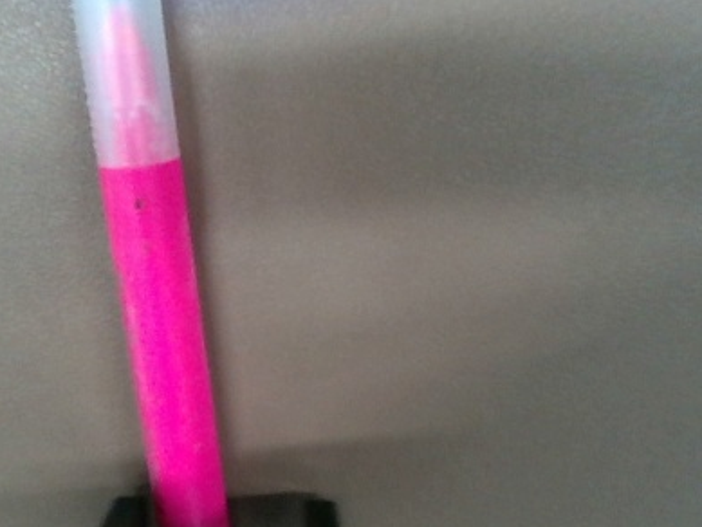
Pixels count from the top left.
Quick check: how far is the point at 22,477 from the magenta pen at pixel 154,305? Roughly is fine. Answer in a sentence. The distance of the point at 22,477 from the magenta pen at pixel 154,305 is about 59 mm.
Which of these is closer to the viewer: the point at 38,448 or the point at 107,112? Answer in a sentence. Measured from the camera, the closer of the point at 38,448 and the point at 107,112 is the point at 107,112.
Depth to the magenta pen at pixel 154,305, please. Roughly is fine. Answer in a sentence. The magenta pen at pixel 154,305 has a depth from the camera of 124 mm.
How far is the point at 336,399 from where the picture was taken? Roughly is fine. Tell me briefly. The point at 336,399 sits 146 mm from the camera.
